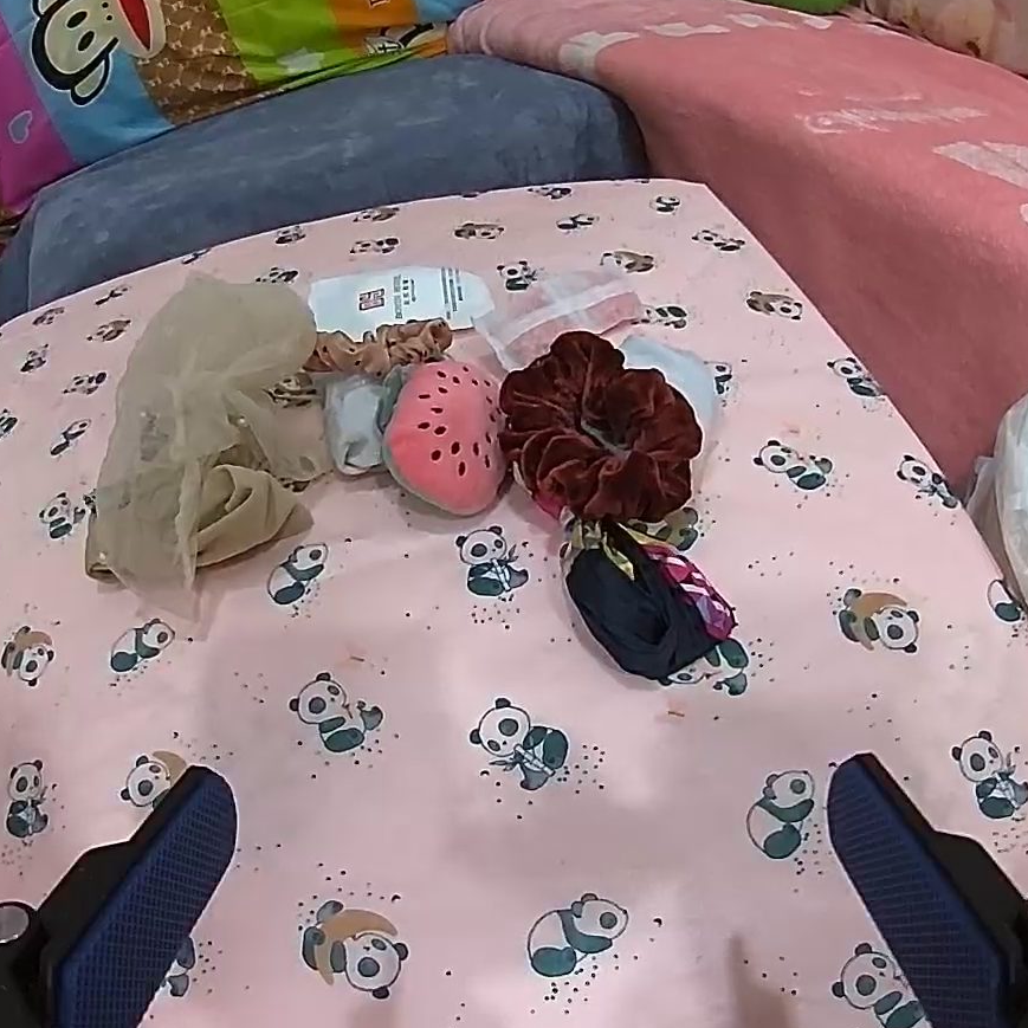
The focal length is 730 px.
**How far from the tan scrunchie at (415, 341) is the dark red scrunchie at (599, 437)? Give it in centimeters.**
9.9

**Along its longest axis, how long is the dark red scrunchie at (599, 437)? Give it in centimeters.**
8.9

